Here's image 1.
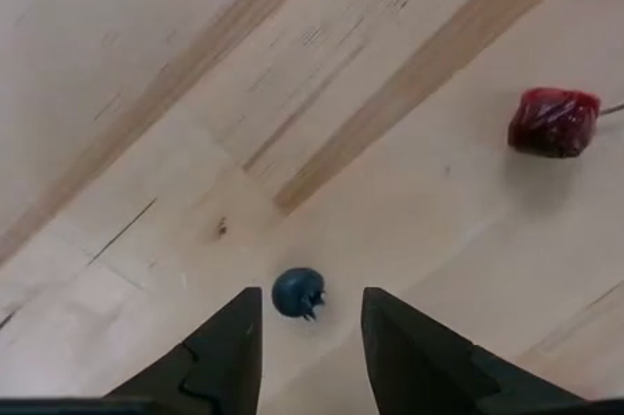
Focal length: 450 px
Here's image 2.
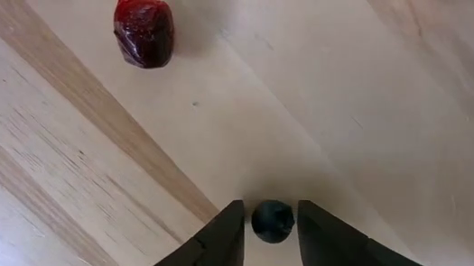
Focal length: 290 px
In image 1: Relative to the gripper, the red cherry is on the right.
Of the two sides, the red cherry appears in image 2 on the left.
